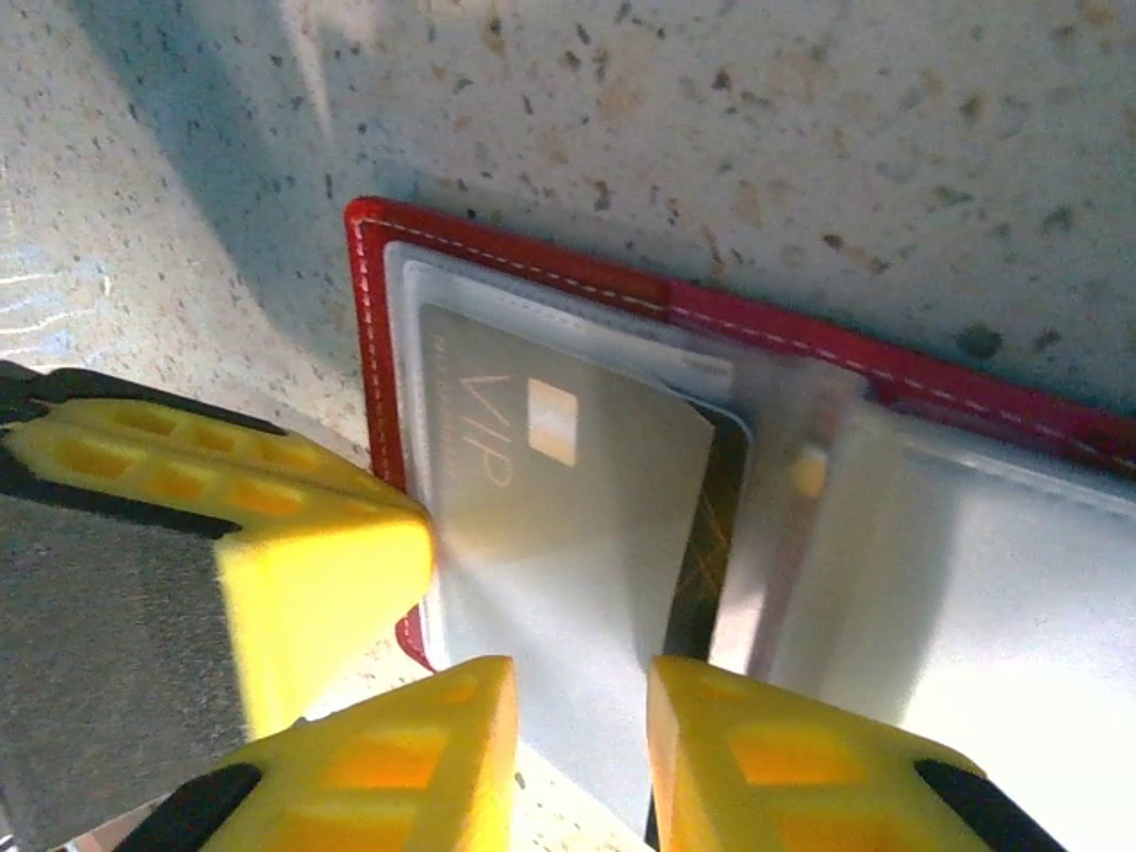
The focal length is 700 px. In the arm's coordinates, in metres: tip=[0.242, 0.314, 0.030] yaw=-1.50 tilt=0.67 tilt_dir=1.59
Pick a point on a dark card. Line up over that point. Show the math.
Dark card: pixel (710, 533)
Where the gripper would land: (627, 646)
Gap right in the image ≈ 0.012 m
Gap up in the image ≈ 0.024 m
Image right, in the arm's axes = (cos(yaw), sin(yaw)) = (cos(-1.50), sin(-1.50)) = (0.071, -0.997)
Image up, in the arm's axes = (-sin(yaw), cos(yaw)) = (0.997, 0.071)
Move = gap right × image right + gap up × image up = 0.012 × (0.071, -0.997) + 0.024 × (0.997, 0.071) = (0.025, -0.010) m
Goal = tip + move = (0.242, 0.314) + (0.025, -0.010) = (0.267, 0.304) m
Distance to move = √(0.025² + (-0.010)²) = 0.027 m
Lined up to begin with (within 0.02 m)? 0.027 ≥ 0.02, so no
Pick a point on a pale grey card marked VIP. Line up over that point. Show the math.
Pale grey card marked VIP: pixel (551, 515)
Where the gripper would land: (627, 646)
Gap right in the image ≈ -0.014 m
Gap up in the image ≈ 0.017 m
Image right, in the arm's axes = (cos(yaw), sin(yaw)) = (cos(-1.50), sin(-1.50)) = (0.071, -0.997)
Image up, in the arm's axes = (-sin(yaw), cos(yaw)) = (0.997, 0.071)
Move = gap right × image right + gap up × image up = -0.014 × (0.071, -0.997) + 0.017 × (0.997, 0.071) = (0.016, 0.015) m
Goal = tip + move = (0.242, 0.314) + (0.016, 0.015) = (0.258, 0.329) m
Distance to move = √(0.016² + 0.015²) = 0.022 m
Lined up to begin with (within 0.02 m)? 0.022 ≥ 0.02, so no
